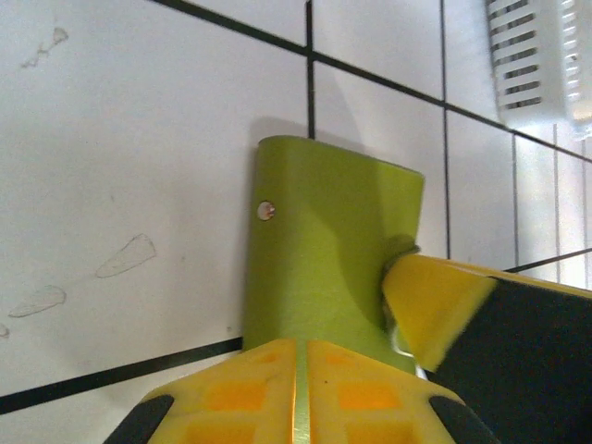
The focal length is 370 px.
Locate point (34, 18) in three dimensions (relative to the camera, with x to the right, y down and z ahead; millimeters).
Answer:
(-58, -46, 81)

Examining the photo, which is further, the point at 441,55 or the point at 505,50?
the point at 505,50

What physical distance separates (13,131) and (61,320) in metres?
0.043

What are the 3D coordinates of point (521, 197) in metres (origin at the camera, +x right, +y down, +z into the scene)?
(0.169, -0.020, 0.271)

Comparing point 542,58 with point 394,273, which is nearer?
point 394,273

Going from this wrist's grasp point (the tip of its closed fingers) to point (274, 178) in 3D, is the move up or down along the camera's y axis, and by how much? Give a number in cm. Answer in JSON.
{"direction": "up", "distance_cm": 4.9}

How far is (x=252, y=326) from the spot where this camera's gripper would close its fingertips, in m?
0.024

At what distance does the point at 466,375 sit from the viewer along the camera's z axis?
0.101 meters

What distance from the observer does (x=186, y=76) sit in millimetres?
104

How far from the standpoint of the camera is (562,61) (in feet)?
0.679

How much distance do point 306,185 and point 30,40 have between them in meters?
0.078

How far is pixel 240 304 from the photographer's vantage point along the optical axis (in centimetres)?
11.5

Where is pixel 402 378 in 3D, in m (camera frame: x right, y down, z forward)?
(0.021, 0.030, 0.070)

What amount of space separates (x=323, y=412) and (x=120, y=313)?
0.059 metres

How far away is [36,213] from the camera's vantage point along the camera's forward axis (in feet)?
0.266

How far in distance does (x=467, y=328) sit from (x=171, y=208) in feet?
0.295

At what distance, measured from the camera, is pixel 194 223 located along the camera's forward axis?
4.15 inches

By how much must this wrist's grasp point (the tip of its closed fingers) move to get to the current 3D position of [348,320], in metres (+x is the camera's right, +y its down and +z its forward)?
(0.018, 0.000, 0.035)

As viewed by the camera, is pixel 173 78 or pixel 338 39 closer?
pixel 173 78

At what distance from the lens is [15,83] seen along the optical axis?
0.079 m

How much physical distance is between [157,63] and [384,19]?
0.372 feet

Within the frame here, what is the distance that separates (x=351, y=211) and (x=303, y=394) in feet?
0.205

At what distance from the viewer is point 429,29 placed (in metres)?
0.190

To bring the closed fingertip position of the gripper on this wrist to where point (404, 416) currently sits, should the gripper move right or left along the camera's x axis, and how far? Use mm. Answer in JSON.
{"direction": "right", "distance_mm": 16}

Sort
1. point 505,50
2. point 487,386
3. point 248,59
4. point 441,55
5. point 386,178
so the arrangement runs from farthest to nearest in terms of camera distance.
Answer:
1. point 505,50
2. point 441,55
3. point 386,178
4. point 248,59
5. point 487,386

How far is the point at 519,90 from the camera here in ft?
0.756

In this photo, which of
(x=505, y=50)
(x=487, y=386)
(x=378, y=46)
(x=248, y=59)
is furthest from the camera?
(x=505, y=50)
